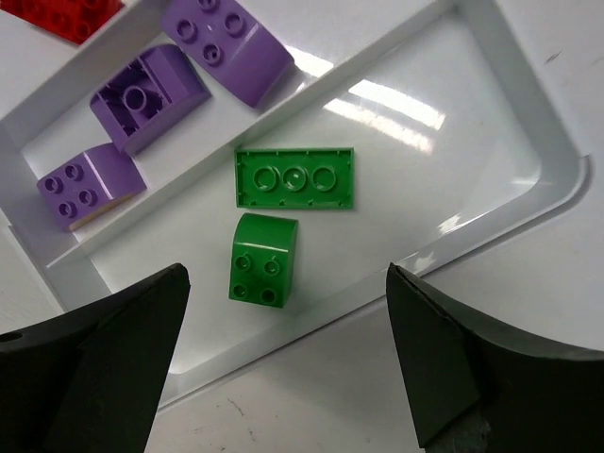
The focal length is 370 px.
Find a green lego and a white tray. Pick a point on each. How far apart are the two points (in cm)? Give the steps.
Green lego: pixel (305, 178), depth ≈ 19.8 cm
White tray: pixel (427, 85), depth ≈ 19.0 cm
Offset across the image ≈ 7.9 cm
Depth offset = 19.8 − 19.0 = 0.8 cm
Straight-line distance = √(offset across the image² + depth offset²) = √(7.9² + 0.8²) = 7.9 cm
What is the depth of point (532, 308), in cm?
20.5
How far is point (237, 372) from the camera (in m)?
0.201
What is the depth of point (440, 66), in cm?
18.7
